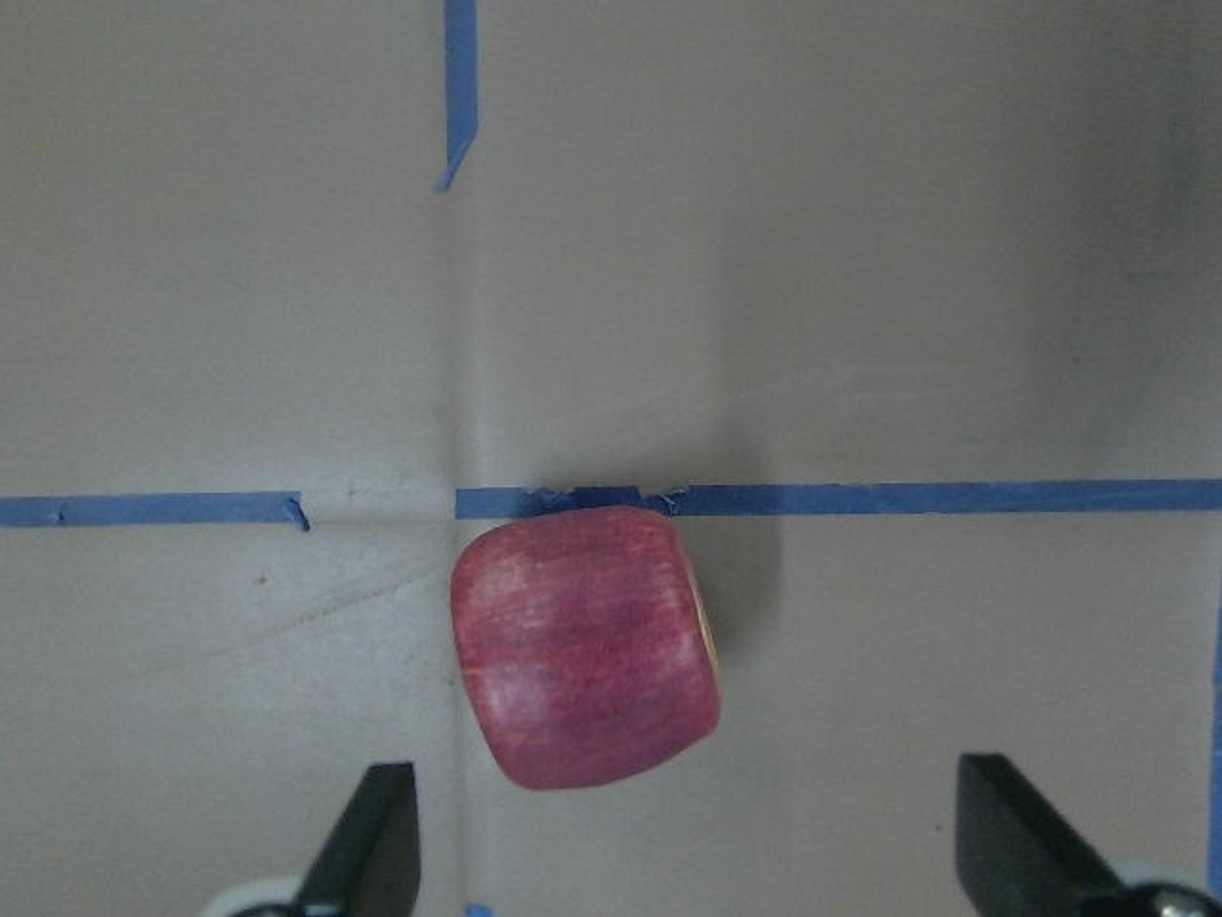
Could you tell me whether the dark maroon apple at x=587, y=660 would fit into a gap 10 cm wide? yep
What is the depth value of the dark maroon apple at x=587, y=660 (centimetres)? roughly 22.0 cm
